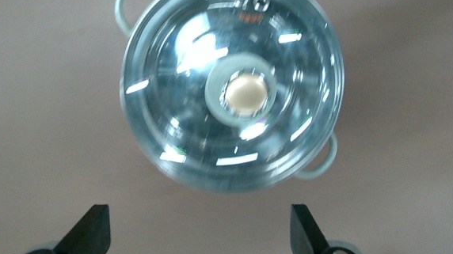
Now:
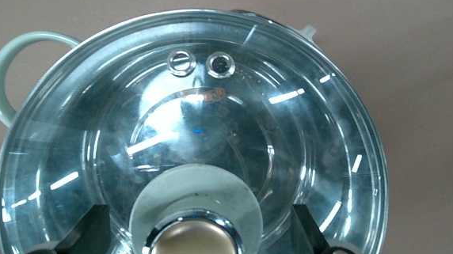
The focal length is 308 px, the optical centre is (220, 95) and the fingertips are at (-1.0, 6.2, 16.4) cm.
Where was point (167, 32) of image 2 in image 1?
out of view
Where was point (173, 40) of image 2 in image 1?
out of view
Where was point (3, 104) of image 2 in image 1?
[122, 20]
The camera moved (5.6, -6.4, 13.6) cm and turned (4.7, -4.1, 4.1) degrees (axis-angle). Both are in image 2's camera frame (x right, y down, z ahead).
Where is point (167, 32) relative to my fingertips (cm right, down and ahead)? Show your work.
Same point in image 1: out of view, so can't triangulate
Estimated depth ~ 16.6 cm
Right of the camera = (x - centre x) * depth / focal length = (167 - 220) * 16.6 / 308 = -2.9 cm
Down from the camera = (y - centre y) * depth / focal length = (32 - 95) * 16.6 / 308 = -3.4 cm
From the fingertips = (right, down, depth) - fingertips = (-2.9, -3.4, 16.6) - (-1.0, 6.2, 16.4) = (-1.9, -9.6, 0.2) cm
Between the fingers? no
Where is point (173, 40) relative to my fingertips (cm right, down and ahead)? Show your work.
Same point in image 1: out of view, so can't triangulate
Estimated depth ~ 16.9 cm
Right of the camera = (x - centre x) * depth / focal length = (173 - 220) * 16.9 / 308 = -2.6 cm
Down from the camera = (y - centre y) * depth / focal length = (40 - 95) * 16.9 / 308 = -3.0 cm
From the fingertips = (right, down, depth) - fingertips = (-2.6, -3.0, 16.9) - (-1.0, 6.2, 16.4) = (-1.6, -9.2, 0.5) cm
Between the fingers? no
